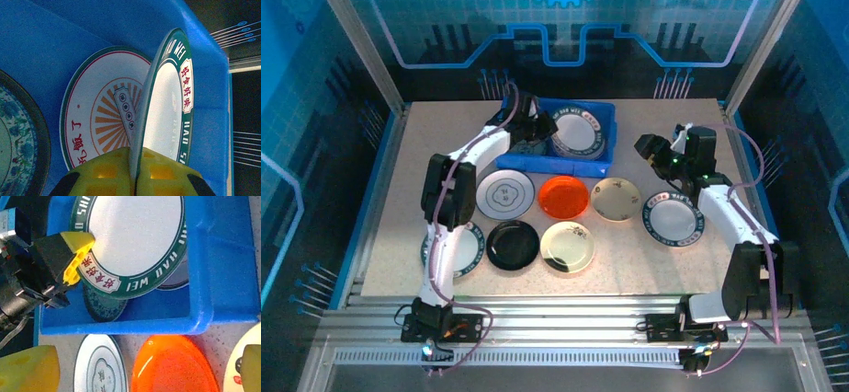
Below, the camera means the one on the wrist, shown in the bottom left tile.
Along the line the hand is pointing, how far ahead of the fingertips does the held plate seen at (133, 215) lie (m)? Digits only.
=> 0.249
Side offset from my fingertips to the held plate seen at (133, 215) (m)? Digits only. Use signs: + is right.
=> -0.016
